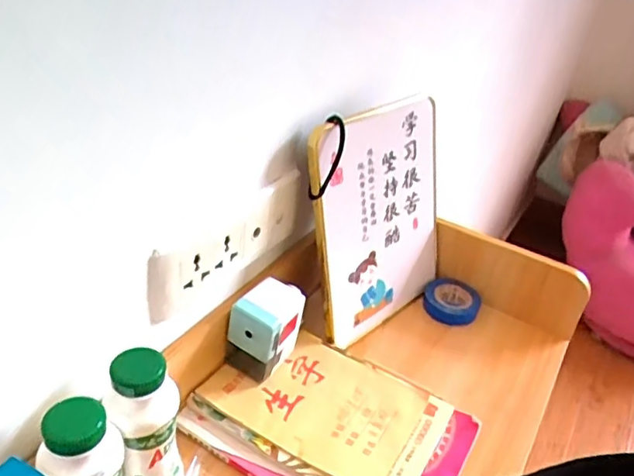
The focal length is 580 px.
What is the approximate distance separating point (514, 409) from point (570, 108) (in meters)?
1.92

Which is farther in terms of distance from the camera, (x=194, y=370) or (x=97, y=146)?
(x=97, y=146)

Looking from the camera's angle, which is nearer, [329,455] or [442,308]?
[329,455]

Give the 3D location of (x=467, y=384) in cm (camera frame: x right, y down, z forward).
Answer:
(15.9, 15.4, 60.6)

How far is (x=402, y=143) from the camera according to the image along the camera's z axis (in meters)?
0.61

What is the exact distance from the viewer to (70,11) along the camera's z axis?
771 mm

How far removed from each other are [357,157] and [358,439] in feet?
0.86

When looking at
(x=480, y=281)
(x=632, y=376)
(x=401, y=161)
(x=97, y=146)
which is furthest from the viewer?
(x=632, y=376)

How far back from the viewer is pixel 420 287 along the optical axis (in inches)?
28.30

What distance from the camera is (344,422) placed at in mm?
520

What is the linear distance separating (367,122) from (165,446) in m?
0.34

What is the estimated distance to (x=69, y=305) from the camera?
0.93 m

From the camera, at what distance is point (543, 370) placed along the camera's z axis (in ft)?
2.08

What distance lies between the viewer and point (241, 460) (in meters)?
0.49

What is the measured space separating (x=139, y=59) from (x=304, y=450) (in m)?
0.57

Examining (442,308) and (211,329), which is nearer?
(211,329)

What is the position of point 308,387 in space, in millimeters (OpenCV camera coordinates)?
(-9, 143, 553)

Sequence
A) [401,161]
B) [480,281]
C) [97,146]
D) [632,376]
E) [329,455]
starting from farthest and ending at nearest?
[632,376], [97,146], [480,281], [401,161], [329,455]

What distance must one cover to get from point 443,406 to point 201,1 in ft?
1.67

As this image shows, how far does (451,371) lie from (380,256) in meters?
0.14

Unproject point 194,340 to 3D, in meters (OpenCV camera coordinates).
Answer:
(-0.106, 0.089, 0.500)

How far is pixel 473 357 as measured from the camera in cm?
63.8

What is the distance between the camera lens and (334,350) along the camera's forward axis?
0.59 metres
